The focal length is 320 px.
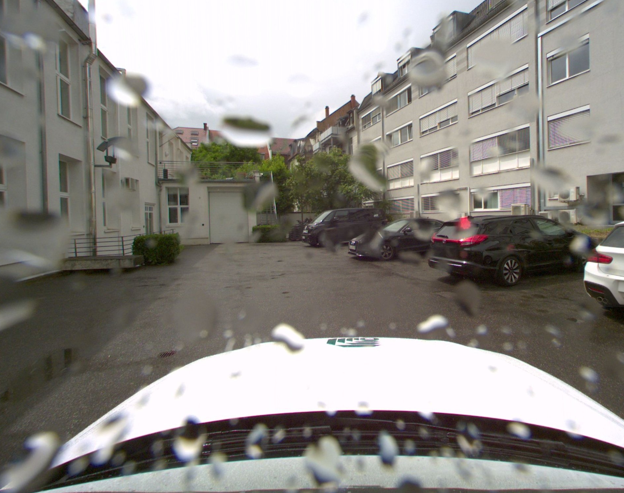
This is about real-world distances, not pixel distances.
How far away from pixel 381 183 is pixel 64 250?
24.6m

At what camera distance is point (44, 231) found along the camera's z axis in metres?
9.56

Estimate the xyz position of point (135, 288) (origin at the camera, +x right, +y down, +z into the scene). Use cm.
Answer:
(-382, 87, 766)

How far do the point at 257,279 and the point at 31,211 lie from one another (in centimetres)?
620

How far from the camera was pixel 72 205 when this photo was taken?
38.3 ft

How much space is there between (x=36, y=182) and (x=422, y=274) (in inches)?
413

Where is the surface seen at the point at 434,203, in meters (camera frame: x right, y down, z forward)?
(9.22, -3.16, 22.67)

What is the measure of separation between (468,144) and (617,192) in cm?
828

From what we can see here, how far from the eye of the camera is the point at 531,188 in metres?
15.1

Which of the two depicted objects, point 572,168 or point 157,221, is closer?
point 572,168

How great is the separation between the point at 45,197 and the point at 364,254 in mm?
9201

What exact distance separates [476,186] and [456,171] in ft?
7.91

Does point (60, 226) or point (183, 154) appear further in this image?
point (183, 154)

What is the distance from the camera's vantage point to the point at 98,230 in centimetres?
1289

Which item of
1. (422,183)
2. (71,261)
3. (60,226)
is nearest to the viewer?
(71,261)

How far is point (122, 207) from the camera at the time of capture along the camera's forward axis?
49.6 ft

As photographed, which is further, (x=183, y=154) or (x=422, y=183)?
(x=183, y=154)

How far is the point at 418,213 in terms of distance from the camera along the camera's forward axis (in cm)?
2422

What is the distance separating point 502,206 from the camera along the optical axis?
17.0 metres

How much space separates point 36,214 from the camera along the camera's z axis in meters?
9.35

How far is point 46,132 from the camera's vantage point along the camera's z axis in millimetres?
9681

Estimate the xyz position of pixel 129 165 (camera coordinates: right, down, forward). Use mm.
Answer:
(-8519, -3863, 16008)

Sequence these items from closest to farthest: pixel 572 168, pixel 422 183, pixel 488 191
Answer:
pixel 572 168 < pixel 488 191 < pixel 422 183
